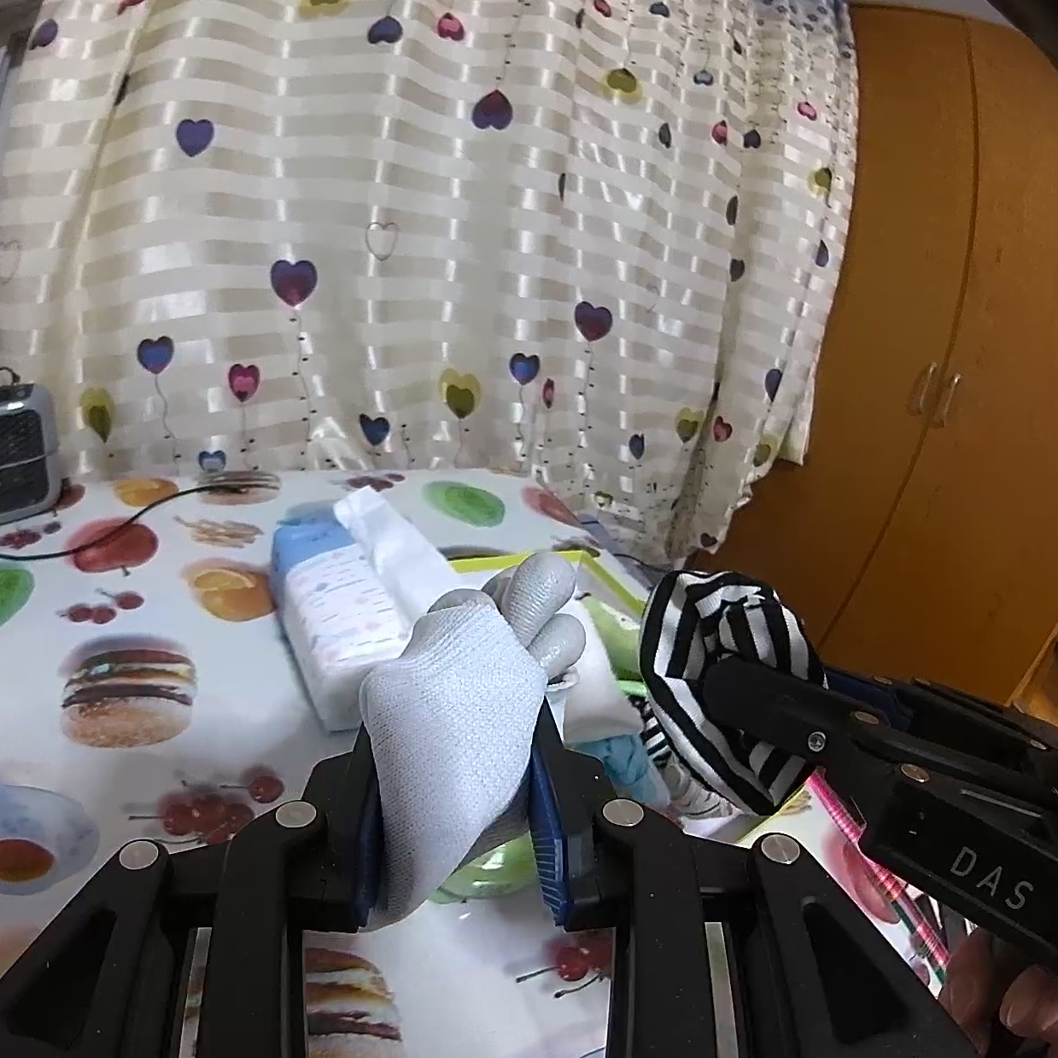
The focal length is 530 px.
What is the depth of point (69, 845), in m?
0.187
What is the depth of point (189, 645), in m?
0.324
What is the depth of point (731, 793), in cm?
12.6
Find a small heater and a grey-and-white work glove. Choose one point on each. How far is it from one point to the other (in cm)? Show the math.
Small heater: at (20, 411), depth ≈ 34.6 cm
Grey-and-white work glove: at (452, 711), depth ≈ 8.9 cm
Difference across the image ≈ 43.8 cm
Depth difference = 34.6 - 8.9 = 25.7 cm
Total distance = √(difference across the image² + depth difference²) = √(43.8² + 25.7²) = 50.8 cm
